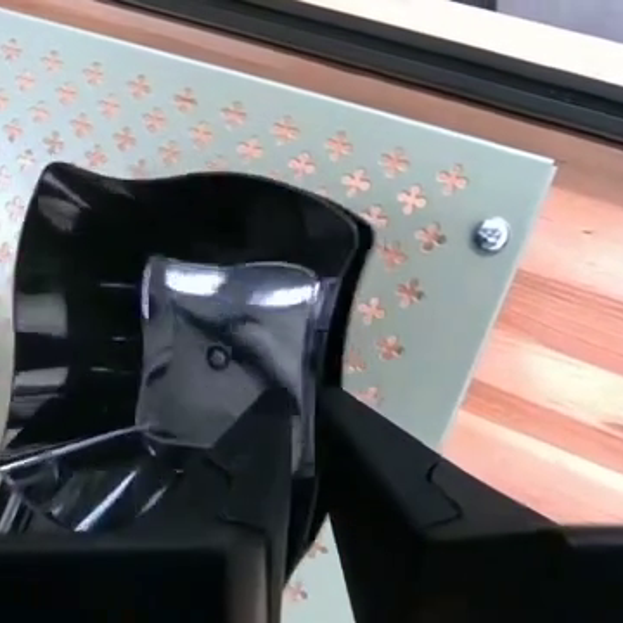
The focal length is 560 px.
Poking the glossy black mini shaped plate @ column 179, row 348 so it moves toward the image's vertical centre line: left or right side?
Left
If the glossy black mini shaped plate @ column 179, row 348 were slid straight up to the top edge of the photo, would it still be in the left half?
Yes
